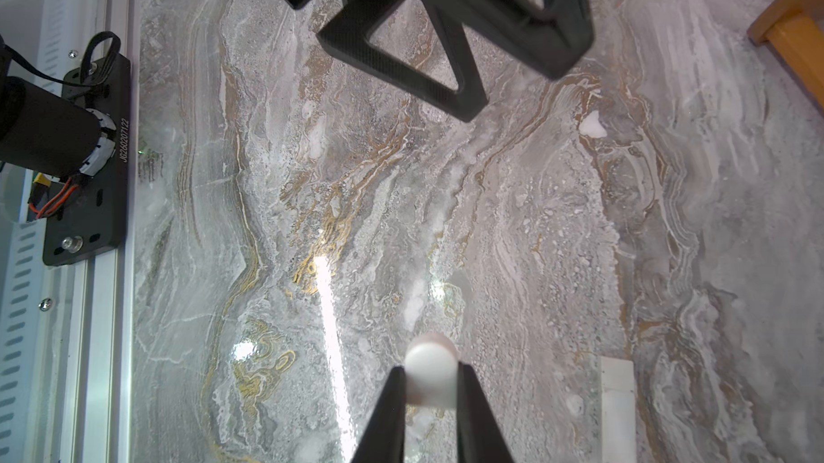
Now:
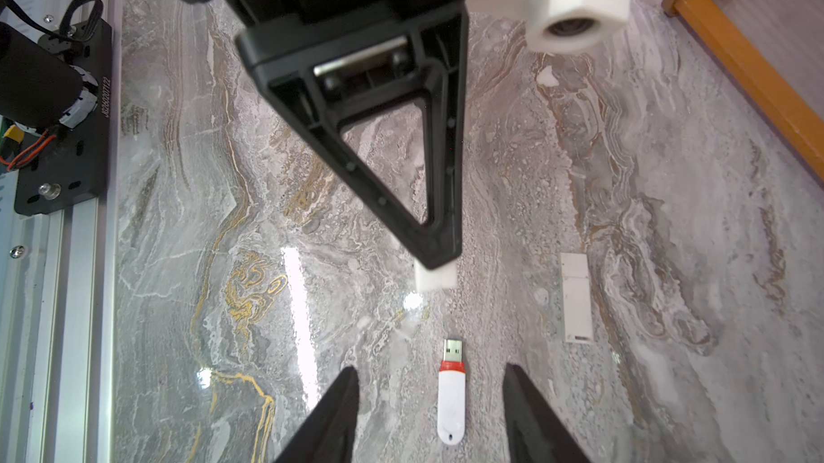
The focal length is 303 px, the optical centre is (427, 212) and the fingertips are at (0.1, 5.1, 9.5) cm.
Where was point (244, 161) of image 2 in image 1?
[254, 216]
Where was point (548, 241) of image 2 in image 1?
[586, 336]
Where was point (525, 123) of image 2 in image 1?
[563, 184]
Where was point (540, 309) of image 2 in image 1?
[573, 420]
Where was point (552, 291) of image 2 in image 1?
[588, 400]
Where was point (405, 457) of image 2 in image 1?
out of view
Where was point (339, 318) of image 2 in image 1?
[347, 405]
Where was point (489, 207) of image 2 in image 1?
[517, 289]
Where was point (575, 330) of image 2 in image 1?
[615, 457]
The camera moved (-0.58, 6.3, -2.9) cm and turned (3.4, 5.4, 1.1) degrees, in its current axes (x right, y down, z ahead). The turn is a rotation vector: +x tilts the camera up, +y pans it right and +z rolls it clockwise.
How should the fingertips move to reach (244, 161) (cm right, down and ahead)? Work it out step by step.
Match in image 1: (254, 216)
Lens distortion: small
With the camera's turn undone = (254, 216) rotated by (-3.4, -5.4, -1.1) degrees = (214, 239)
Disparity in y = 239 − 161 = 78 px
Pixels from centre = 239 − 212 = 27 px
Depth = (focal length × move down − pixels from centre × move ahead) ÷ disparity = (303 × 6.3 − 27 × (-2.9)) ÷ 78 = (1908.9 − (-78.3)) ÷ 78 = 1987.2 ÷ 78 = 25.5 cm
Right of the camera ≈ -15.5 cm
Down from the camera ≈ -4.0 cm
From the fingertips = (right, down, depth) − fingertips = (-15.5, -4.0, 25.5) − (0.1, 5.1, 9.5) = (-15.6, -9.1, 16.0) cm
Would the fingertips close on that exact spot? no
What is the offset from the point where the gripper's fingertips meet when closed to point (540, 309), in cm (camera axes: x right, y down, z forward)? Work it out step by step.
Match in image 1: (573, 420)
Lens distortion: small
With the camera's turn undone = (573, 420) rotated by (-3.4, -5.4, -1.1) degrees = (549, 436)
Disparity in y = 436 − 309 = 127 px
Pixels from centre = 436 − 212 = 224 px
Depth = (focal length × move down − pixels from centre × move ahead) ÷ disparity = (303 × 6.3 − 224 × (-2.9)) ÷ 127 = (1908.9 − (-649.6)) ÷ 127 = 2558.5 ÷ 127 = 20.1 cm
Right of the camera ≈ 7.5 cm
Down from the camera ≈ 6.0 cm
From the fingertips = (right, down, depth) − fingertips = (7.5, 6.0, 20.1) − (0.1, 5.1, 9.5) = (7.4, 0.9, 10.6) cm
Would the fingertips close on that exact spot? no
